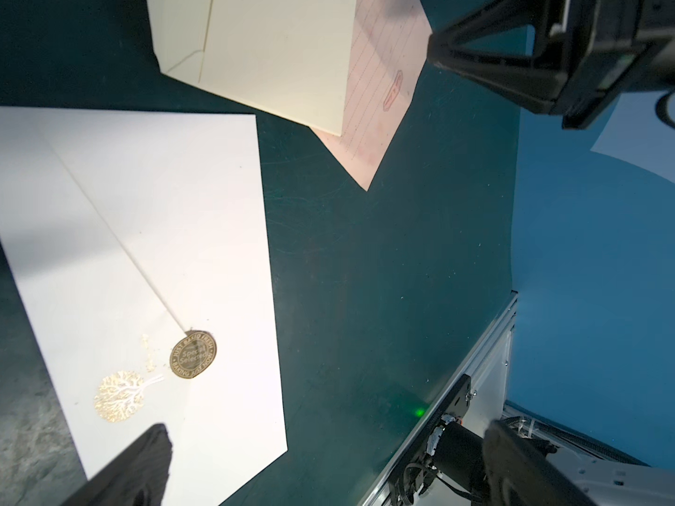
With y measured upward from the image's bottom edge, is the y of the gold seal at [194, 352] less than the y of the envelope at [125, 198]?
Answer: Yes
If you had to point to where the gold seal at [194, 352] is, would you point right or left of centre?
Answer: Left
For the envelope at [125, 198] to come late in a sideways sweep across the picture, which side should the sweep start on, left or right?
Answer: Right
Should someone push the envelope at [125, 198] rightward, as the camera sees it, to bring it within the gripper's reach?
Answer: Yes
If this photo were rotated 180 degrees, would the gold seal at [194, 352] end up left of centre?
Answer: No
